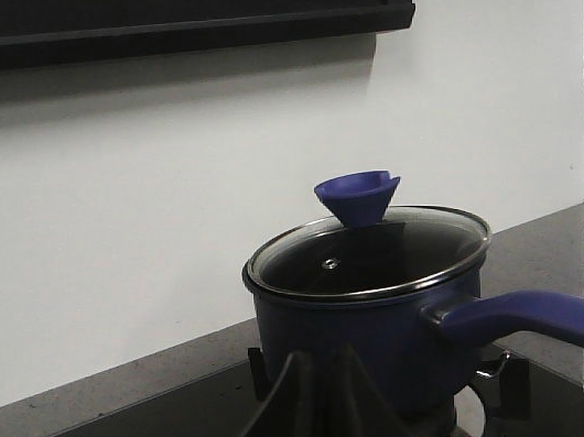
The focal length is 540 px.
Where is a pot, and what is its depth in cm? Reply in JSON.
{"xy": [409, 277], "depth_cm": 30.9}
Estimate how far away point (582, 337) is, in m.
0.23
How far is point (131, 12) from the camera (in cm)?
45.9
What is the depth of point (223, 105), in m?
0.57
